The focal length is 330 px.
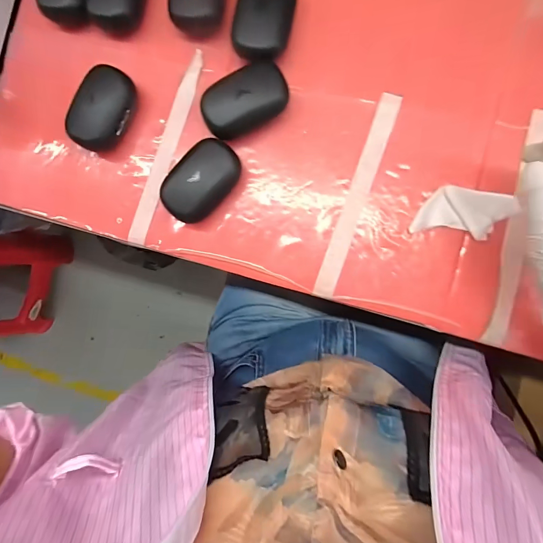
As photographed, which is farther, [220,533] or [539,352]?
[539,352]

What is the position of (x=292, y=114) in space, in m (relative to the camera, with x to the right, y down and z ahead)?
(0.020, -0.161, 0.333)

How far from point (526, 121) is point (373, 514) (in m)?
0.349

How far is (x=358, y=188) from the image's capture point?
1.090 ft

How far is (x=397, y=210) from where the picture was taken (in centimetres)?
32.9

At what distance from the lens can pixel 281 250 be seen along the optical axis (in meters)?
0.344

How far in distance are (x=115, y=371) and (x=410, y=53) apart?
1215 millimetres

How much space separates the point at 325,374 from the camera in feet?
0.999

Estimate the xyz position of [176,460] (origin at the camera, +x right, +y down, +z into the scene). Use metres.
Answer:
(-0.067, 0.131, 0.237)

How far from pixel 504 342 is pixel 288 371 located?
20.2 centimetres

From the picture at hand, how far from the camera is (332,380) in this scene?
30.1 centimetres

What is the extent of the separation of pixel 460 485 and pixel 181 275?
3.396 feet

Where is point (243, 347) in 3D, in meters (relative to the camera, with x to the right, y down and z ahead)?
(-0.040, 0.101, 0.457)

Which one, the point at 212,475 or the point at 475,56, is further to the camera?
the point at 475,56

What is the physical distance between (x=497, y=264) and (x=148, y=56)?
1.327ft

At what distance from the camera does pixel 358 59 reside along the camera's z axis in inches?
12.83

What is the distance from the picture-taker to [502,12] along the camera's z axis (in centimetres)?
30.5

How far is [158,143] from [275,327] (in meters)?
0.264

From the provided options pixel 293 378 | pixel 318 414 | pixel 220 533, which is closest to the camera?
pixel 220 533

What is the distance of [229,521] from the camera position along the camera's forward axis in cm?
20.0

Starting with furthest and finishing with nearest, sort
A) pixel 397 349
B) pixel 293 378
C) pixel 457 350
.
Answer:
pixel 397 349
pixel 457 350
pixel 293 378

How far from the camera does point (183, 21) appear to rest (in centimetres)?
32.0

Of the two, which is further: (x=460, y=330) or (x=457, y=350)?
(x=457, y=350)
